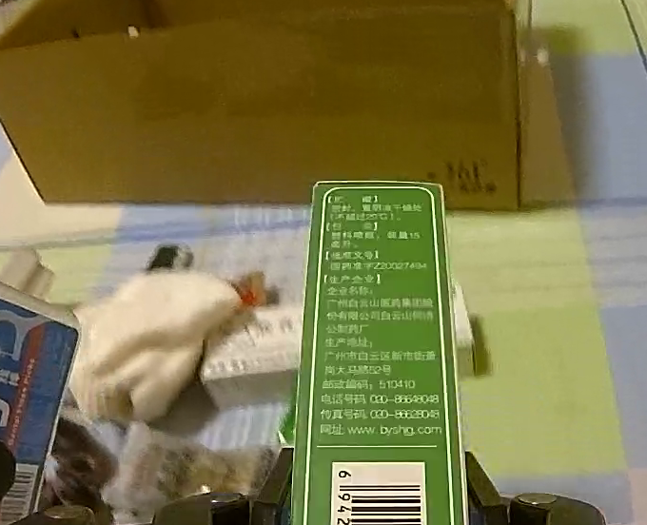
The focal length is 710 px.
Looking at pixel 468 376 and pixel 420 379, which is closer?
pixel 420 379

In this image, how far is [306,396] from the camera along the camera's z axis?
0.12 metres

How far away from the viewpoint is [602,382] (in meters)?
0.31

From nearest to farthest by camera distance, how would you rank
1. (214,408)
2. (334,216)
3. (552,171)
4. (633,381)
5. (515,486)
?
(334,216), (515,486), (633,381), (214,408), (552,171)

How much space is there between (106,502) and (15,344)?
13.2 cm

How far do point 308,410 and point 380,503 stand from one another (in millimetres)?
20

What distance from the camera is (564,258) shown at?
1.223ft

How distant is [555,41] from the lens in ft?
1.75

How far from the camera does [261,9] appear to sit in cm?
57.5

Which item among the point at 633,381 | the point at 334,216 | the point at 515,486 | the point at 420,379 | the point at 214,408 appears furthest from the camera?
the point at 214,408

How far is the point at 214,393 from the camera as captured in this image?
33.6cm

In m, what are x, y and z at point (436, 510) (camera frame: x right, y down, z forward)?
(0.017, 0.037, 0.102)

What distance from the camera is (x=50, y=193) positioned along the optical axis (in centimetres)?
48.9

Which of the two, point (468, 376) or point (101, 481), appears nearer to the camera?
point (101, 481)

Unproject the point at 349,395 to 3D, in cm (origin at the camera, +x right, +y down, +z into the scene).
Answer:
(0.4, 2.2, 11.7)

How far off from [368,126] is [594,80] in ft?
0.69

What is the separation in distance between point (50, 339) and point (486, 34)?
239 millimetres

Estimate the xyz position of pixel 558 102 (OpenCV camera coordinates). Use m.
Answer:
(0.163, -0.114, 0.472)

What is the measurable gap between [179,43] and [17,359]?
0.737 ft

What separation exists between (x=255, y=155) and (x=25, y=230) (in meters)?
0.19

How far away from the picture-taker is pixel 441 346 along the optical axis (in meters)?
0.12

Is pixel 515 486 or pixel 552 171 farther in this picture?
pixel 552 171

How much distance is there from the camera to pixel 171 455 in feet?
0.99
